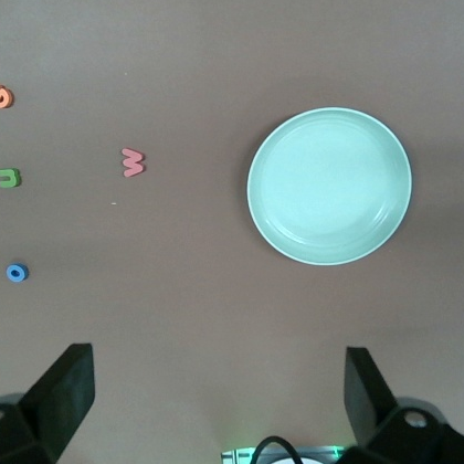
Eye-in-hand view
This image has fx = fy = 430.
What lateral correction lines the TCP up with the blue plate at (330, 174)?

0.11 m right

Tell me the distance between the camera and the blue plate at (330, 174).

about 0.53 m

